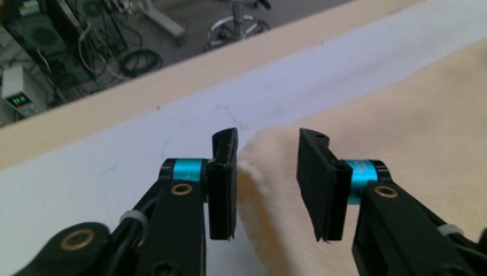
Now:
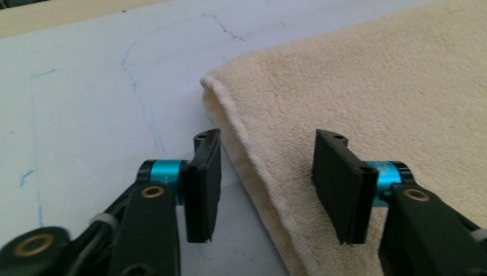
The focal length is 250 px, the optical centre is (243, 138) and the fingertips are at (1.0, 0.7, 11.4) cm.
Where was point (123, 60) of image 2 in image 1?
[162, 154]
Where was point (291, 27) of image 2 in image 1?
[285, 113]
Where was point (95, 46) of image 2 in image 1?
[141, 143]
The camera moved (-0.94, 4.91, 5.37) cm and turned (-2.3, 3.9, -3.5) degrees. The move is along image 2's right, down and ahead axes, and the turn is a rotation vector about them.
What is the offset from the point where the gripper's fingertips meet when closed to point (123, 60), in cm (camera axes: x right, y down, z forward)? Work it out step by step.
In image 1: (162, 154)
Lens distortion: small
With the camera's turn undone = (162, 154) rotated by (2.3, -3.9, 3.5) degrees = (142, 139)
Disparity in y = 139 - 60 = 79 px
Pixels from centre = 139 - 138 = 1 px
Depth = (focal length · move down - pixels from centre · move ahead) / disparity = (250 · 4.91 - 1 · 5.37) / 79 = (1227.5 - 5.37) / 79 = 1222.13 / 79 = 15.5 cm
Right of the camera = (x - centre x) · depth / focal length = (123 - 243) · 15.5 / 250 = -7.4 cm
Down from the camera = (y - centre y) · depth / focal length = (60 - 138) · 15.5 / 250 = -4.8 cm
From the fingertips = (right, down, depth) - fingertips = (-7.4, -4.8, 15.5) - (1.0, 0.7, 11.4) = (-8.4, -5.5, 4.1) cm
Between the fingers? no
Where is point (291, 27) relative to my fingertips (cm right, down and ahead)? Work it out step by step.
In image 1: (285, 113)
Lens distortion: small
With the camera's turn undone = (285, 113) rotated by (2.3, -3.9, 3.5) degrees = (270, 105)
Disparity in y = 105 - 27 = 78 px
Pixels from centre = 105 - 138 = -33 px
Depth = (focal length · move down - pixels from centre · move ahead) / disparity = (250 · 4.91 - (-33) · 5.37) / 78 = (1227.5 - (-177.21)) / 78 = 1404.71 / 78 = 18.0 cm
Right of the camera = (x - centre x) · depth / focal length = (291 - 243) · 18.0 / 250 = 3.5 cm
Down from the camera = (y - centre y) · depth / focal length = (27 - 138) · 18.0 / 250 = -8.0 cm
From the fingertips = (right, down, depth) - fingertips = (3.5, -8.0, 18.0) - (1.0, 0.7, 11.4) = (2.5, -8.7, 6.6) cm
Between the fingers? no
